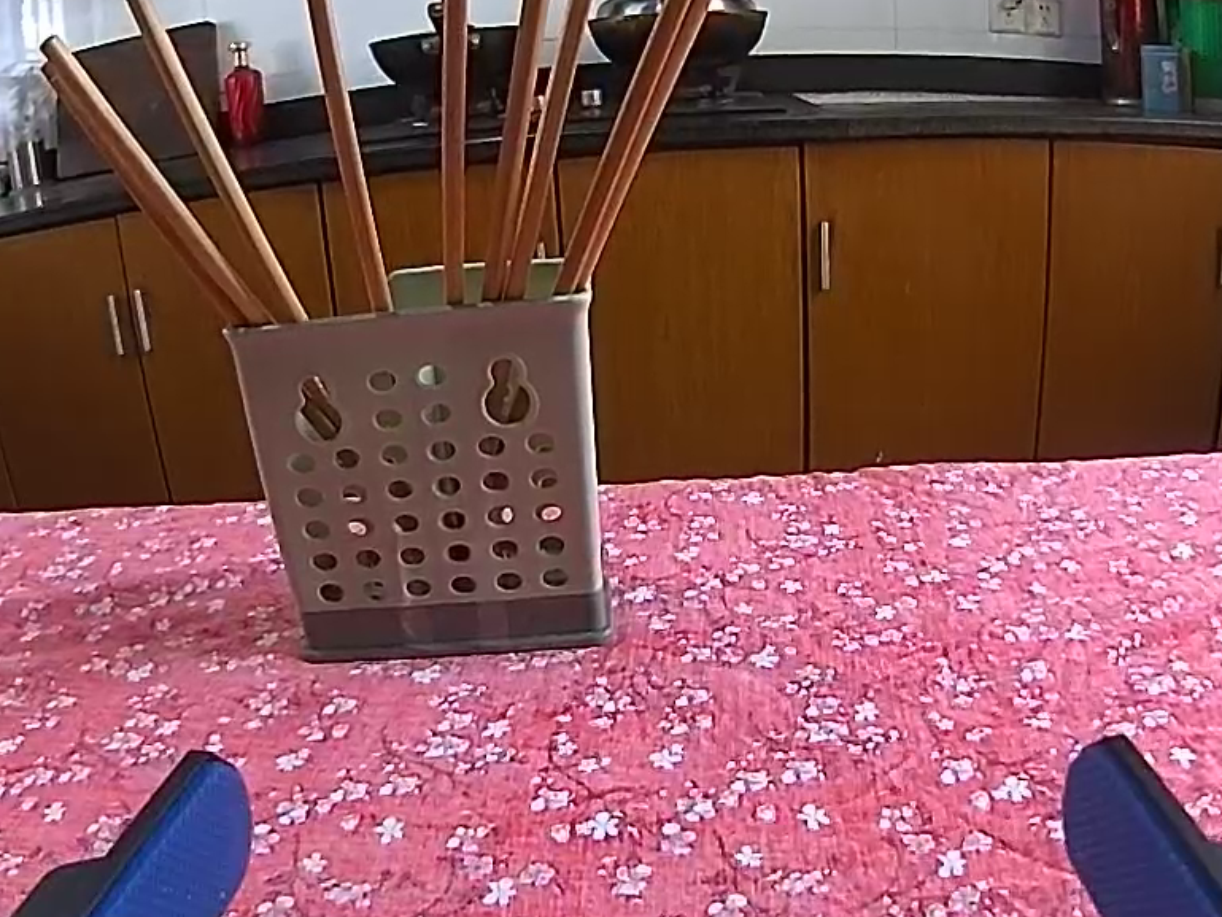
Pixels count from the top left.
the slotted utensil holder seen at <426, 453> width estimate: 13.0 cm
